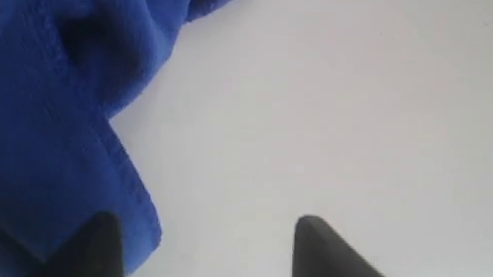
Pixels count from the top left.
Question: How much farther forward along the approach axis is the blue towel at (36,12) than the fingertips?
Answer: Approximately 0.029 m.

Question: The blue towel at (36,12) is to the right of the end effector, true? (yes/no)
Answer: no

